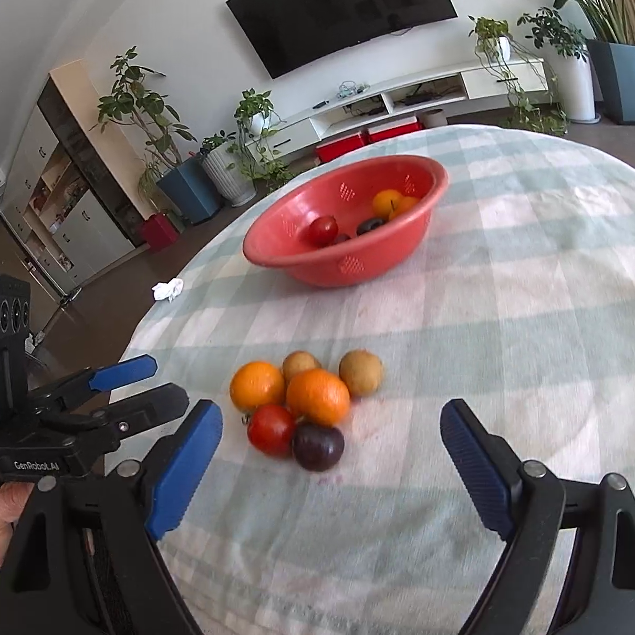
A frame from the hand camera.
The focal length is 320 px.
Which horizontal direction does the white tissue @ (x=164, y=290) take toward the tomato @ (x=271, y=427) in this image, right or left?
right
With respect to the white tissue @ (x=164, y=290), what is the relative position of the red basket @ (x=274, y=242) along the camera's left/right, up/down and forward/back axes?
right by 187 mm / up by 36 mm / back by 110 mm
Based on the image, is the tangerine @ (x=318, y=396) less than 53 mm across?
yep
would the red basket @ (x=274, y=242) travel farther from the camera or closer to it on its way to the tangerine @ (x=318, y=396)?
closer
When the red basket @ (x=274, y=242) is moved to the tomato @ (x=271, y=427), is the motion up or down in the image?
down
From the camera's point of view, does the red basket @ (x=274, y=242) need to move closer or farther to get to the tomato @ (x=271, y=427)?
closer
